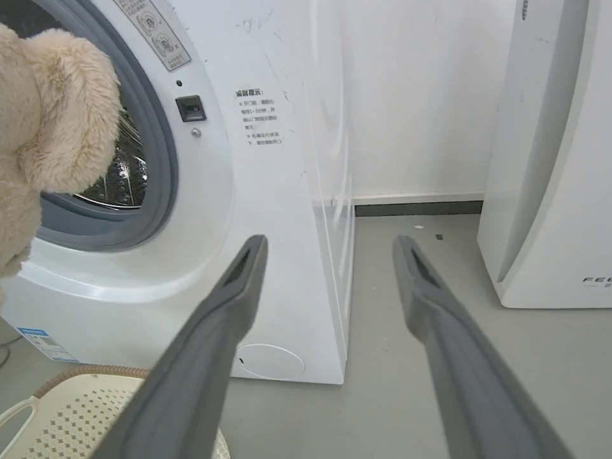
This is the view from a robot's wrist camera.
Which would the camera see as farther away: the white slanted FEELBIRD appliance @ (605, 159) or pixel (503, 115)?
Pixel (503, 115)
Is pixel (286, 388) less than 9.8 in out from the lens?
No
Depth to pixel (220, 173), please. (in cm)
Approximately 32.6 cm
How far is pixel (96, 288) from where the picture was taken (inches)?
Approximately 19.2 in
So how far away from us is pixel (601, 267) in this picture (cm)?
Approximately 48.5 cm
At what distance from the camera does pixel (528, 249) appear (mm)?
Approximately 493 mm
